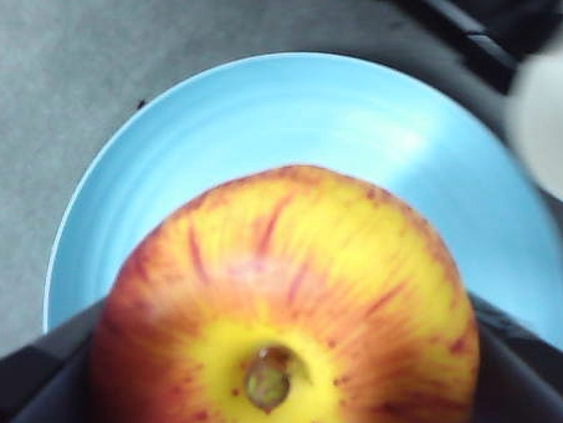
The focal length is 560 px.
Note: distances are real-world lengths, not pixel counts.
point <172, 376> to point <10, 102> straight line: 9.1 inches
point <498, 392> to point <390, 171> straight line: 5.4 inches
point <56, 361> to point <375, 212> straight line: 2.2 inches
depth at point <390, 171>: 9.0 inches
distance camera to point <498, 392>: 4.0 inches
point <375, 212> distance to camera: 3.5 inches
